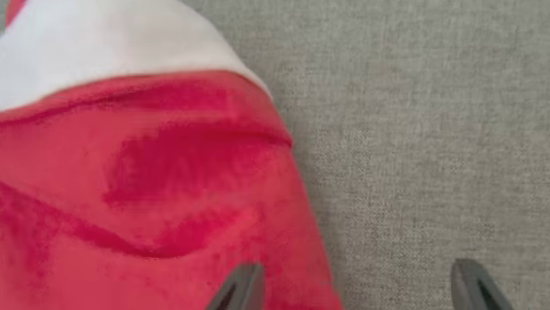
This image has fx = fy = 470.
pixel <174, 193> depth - 0.132 meters
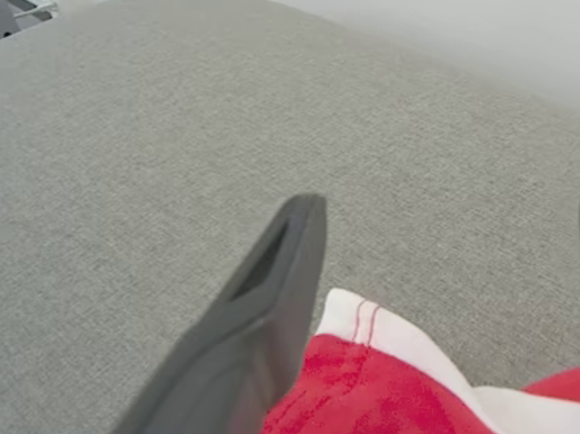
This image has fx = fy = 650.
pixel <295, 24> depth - 0.473 meters
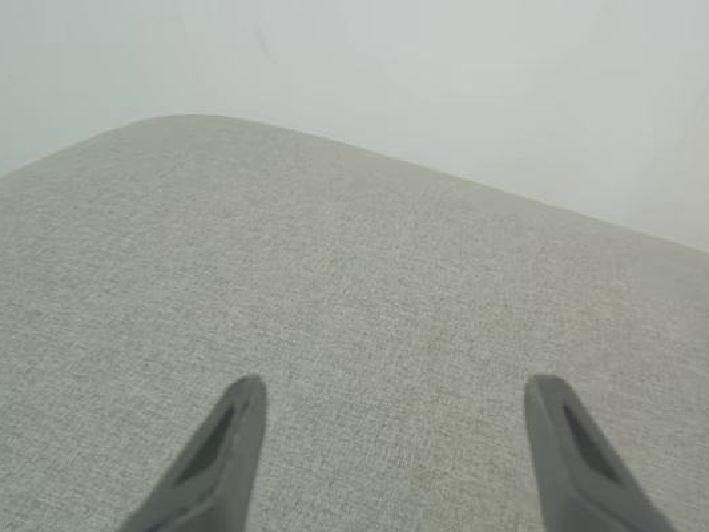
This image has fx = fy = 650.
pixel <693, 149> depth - 0.611 meters
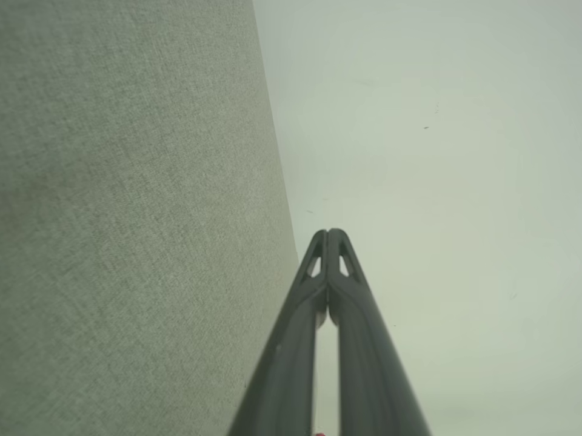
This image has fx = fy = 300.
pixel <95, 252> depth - 0.155 meters
